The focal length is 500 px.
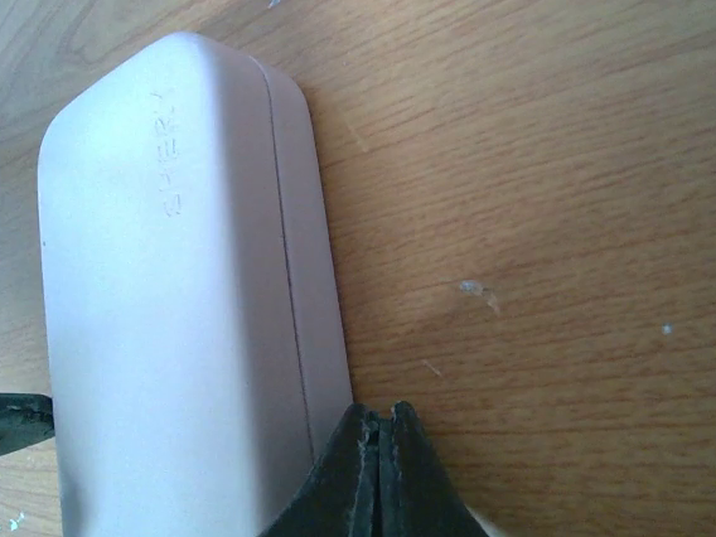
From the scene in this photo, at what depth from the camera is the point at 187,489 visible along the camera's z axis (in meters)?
0.087

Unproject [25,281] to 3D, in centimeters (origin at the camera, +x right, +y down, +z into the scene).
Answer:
(-13.0, 0.5, 19.6)

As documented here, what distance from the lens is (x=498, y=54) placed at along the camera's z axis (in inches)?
3.39

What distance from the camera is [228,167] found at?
85 mm

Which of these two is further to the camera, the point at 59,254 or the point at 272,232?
the point at 59,254

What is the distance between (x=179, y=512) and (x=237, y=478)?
1.7 centimetres

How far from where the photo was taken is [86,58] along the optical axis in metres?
0.169

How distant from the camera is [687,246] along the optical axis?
0.070 metres

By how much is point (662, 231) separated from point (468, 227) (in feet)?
0.103

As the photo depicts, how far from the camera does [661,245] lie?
7.2cm

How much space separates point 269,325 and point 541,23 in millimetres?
70

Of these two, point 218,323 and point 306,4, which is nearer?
point 218,323

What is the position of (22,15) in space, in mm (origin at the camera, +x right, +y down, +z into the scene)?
(-135, -101, 197)

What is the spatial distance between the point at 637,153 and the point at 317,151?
0.211 ft

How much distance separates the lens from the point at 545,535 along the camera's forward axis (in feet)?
0.272

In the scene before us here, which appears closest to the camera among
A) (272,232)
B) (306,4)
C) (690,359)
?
(690,359)

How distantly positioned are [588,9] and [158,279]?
0.287 ft

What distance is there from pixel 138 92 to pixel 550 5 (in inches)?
3.04

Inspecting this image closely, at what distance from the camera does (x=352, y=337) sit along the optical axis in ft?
0.346

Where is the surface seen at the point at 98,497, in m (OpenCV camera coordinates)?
(-0.053, 0.047, 0.104)

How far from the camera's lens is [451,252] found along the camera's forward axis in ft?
0.302

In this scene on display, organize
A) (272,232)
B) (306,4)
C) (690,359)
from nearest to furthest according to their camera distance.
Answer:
(690,359) < (272,232) < (306,4)
